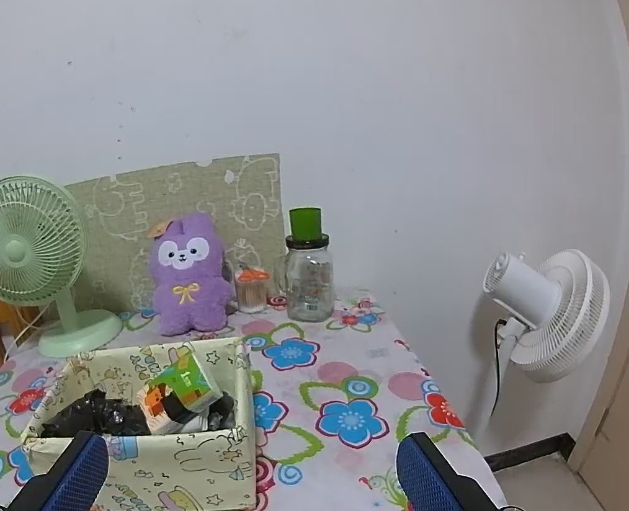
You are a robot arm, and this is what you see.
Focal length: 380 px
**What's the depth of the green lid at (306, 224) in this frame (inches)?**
24.0in.

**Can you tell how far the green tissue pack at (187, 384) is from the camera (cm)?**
30.5cm.

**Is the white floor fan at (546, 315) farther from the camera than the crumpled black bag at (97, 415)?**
Yes.

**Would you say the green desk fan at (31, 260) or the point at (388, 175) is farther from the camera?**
The point at (388, 175).

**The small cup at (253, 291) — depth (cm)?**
67.8cm.

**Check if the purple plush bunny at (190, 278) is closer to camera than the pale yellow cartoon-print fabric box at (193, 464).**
No.

